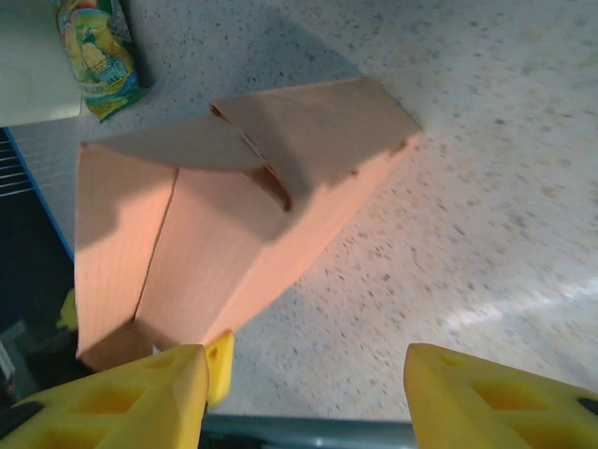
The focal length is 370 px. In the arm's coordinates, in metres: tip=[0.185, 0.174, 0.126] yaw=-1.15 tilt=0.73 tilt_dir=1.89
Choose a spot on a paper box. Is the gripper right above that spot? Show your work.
Paper box: at (206, 212)
Spot straight below the gripper: (469, 227)
Error right in the picture ≈ -0.056 m
Error up in the picture ≈ 0.025 m
Picture right, in the arm's axes = (cos(yaw), sin(yaw)) = (cos(-1.15), sin(-1.15)) = (0.408, -0.913)
Picture up, in the arm's axes = (-sin(yaw), cos(yaw)) = (0.913, 0.408)
Move = error right × picture right + error up × picture up = -0.056 × (0.408, -0.913) + 0.025 × (0.913, 0.408) = (0.000, 0.061) m
New position = tip + move = (0.185, 0.174) + (0.000, 0.061) = (0.185, 0.235) m
Length of the move = √(0.000² + 0.061²) = 0.061 m
Lined up (within 0.02 m)? 0.061 ≥ 0.02, so no
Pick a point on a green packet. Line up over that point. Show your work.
Green packet: at (92, 25)
Spot straight below the gripper: (469, 227)
Error right in the picture ≈ -0.279 m
Error up in the picture ≈ 0.107 m
Picture right, in the arm's axes = (cos(yaw), sin(yaw)) = (cos(-1.15), sin(-1.15)) = (0.408, -0.913)
Picture up, in the arm's axes = (-sin(yaw), cos(yaw)) = (0.913, 0.408)
Move = error right × picture right + error up × picture up = -0.279 × (0.408, -0.913) + 0.107 × (0.913, 0.408) = (-0.016, 0.298) m
New position = tip + move = (0.185, 0.174) + (-0.016, 0.298) = (0.169, 0.472) m
Length of the move = √((-0.016)² + 0.298²) = 0.298 m
Lined up before the move (within 0.02 m)? 0.298 ≥ 0.02, so no
